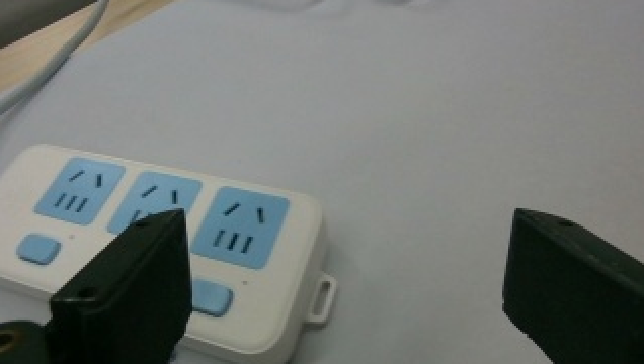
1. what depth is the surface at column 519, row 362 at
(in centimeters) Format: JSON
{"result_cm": 17}
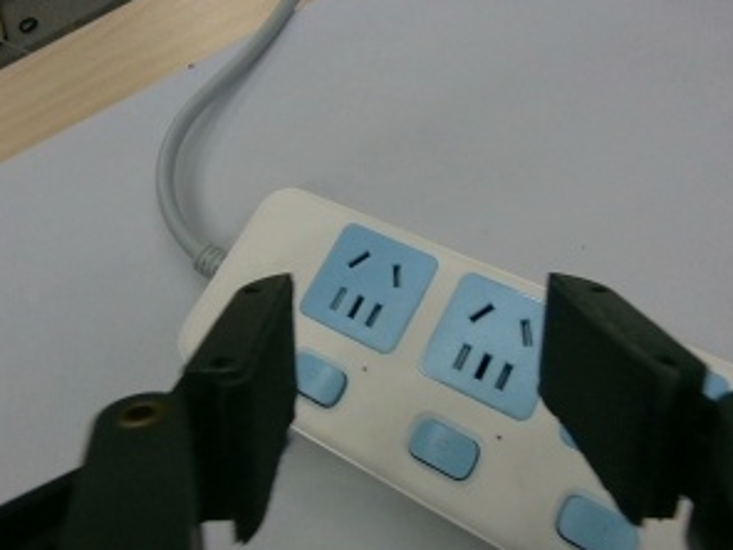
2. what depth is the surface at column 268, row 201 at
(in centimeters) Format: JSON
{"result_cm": 19}
